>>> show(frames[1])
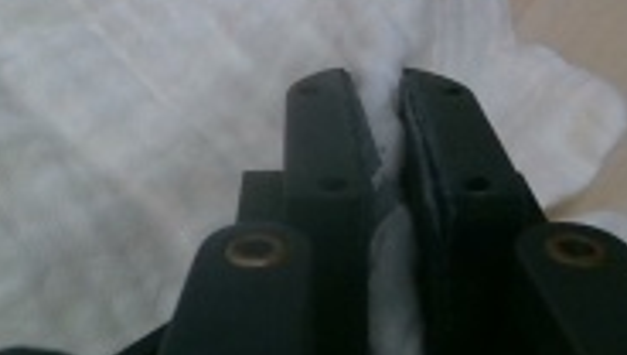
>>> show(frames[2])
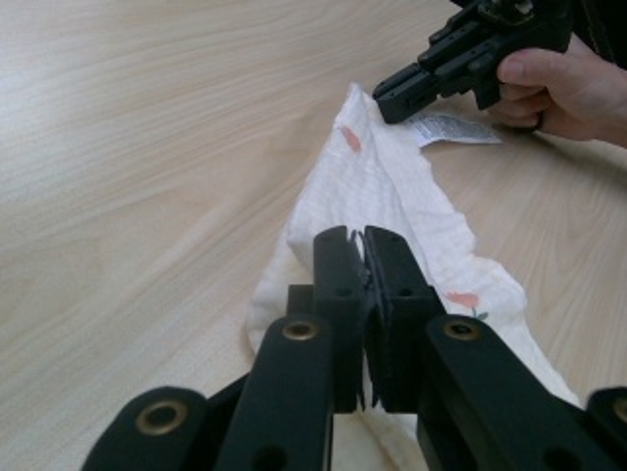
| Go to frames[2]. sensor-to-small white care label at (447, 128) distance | 13.0 in |
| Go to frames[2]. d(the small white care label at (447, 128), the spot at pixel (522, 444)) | 12.3 in |
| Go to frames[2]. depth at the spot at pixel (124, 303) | 6.7 in |
